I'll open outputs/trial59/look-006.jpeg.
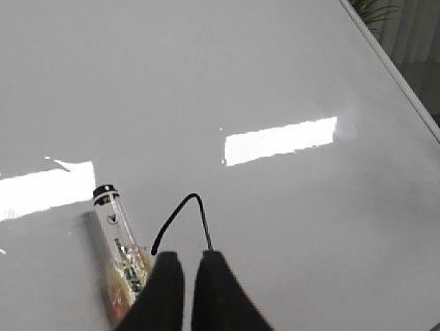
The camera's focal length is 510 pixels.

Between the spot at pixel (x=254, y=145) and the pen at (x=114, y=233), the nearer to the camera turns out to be the pen at (x=114, y=233).
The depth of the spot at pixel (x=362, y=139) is 20 in.
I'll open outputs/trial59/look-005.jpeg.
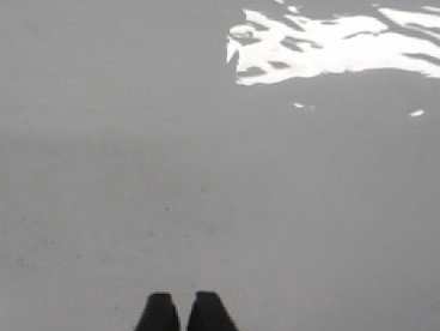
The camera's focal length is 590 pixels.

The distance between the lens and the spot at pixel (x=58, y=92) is 7 in.
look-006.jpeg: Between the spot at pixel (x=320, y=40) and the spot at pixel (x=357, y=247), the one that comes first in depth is the spot at pixel (x=357, y=247).
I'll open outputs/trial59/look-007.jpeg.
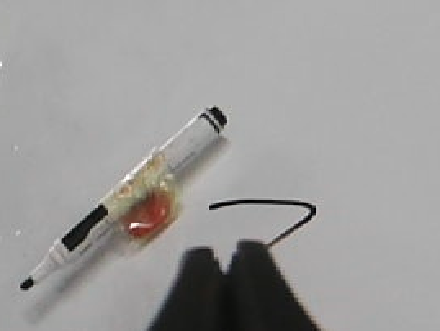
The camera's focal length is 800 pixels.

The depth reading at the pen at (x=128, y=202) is 17 in.
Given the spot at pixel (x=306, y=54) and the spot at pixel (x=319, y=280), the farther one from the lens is the spot at pixel (x=306, y=54).
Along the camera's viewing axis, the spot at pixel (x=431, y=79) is 16 in out.
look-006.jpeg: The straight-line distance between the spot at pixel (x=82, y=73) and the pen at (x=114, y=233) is 5 in.
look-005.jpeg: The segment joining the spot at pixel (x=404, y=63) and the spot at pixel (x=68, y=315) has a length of 5 in.
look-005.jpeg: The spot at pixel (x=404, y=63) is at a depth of 7 in.
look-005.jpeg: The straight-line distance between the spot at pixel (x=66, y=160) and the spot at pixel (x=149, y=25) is 2 in.
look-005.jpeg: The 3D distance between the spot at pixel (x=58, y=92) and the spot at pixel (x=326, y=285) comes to 4 in.
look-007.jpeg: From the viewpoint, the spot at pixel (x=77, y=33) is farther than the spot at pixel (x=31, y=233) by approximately 4 in.
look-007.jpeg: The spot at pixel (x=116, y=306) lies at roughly 17 in from the camera.
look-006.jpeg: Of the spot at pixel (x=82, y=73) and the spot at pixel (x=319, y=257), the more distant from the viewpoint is the spot at pixel (x=319, y=257).
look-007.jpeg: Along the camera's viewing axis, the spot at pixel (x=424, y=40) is 16 in out.
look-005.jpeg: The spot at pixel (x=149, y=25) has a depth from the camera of 7 in.
